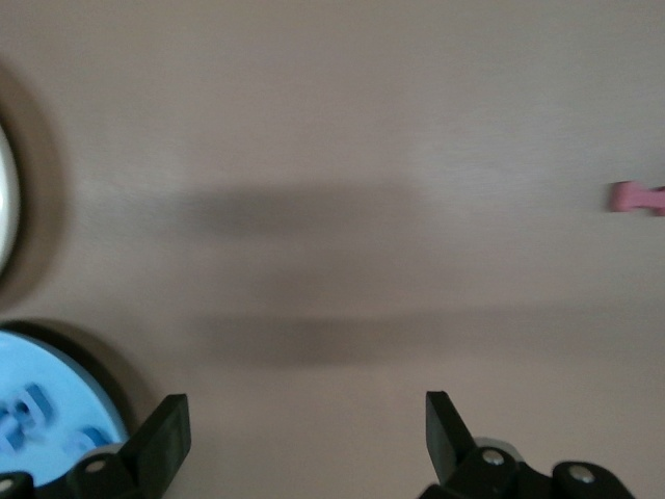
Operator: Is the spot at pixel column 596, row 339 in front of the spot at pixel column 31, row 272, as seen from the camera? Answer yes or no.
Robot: Yes.
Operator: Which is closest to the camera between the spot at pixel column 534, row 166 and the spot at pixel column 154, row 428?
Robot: The spot at pixel column 154, row 428.
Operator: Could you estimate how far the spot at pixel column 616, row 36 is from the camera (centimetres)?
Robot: Approximately 21.7 cm.
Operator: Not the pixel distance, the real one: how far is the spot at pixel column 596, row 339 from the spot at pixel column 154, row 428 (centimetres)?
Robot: Approximately 24.4 cm.
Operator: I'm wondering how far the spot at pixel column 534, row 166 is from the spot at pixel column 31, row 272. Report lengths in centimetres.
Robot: Approximately 34.5 cm.
